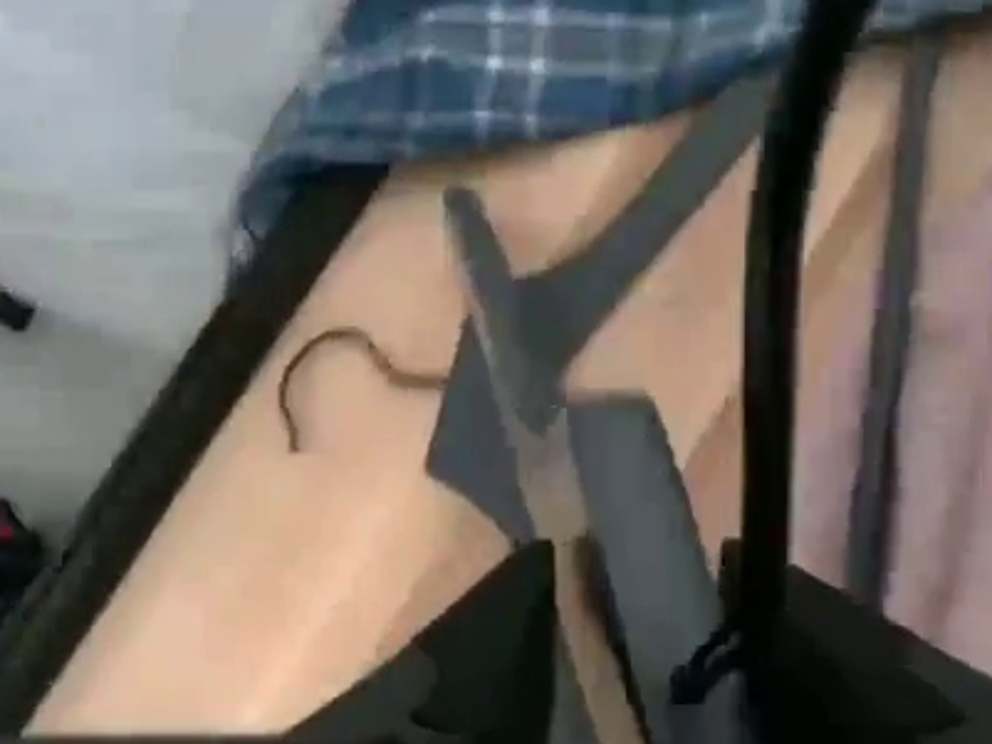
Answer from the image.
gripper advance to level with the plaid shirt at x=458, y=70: 25.6 cm
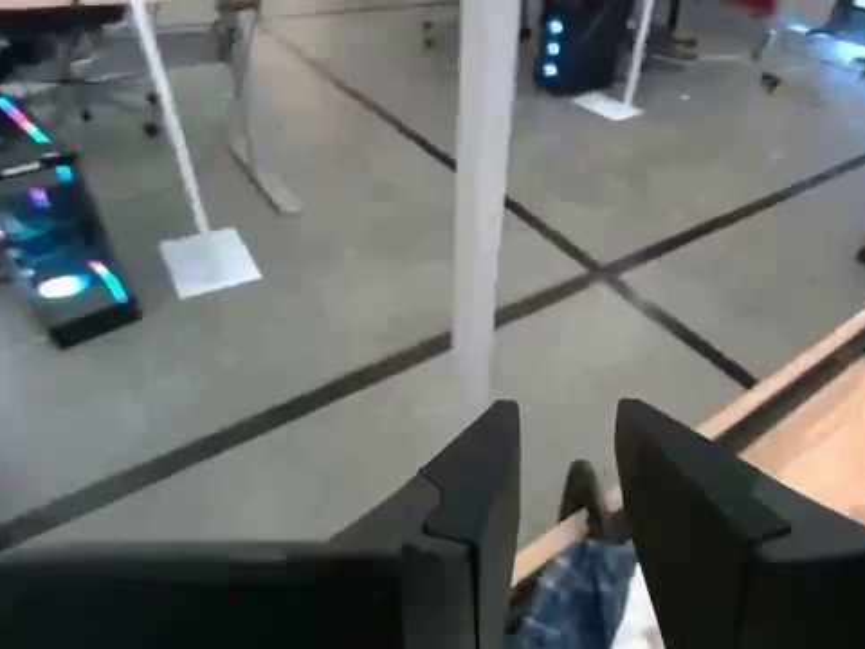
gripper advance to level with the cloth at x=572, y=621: 22.0 cm
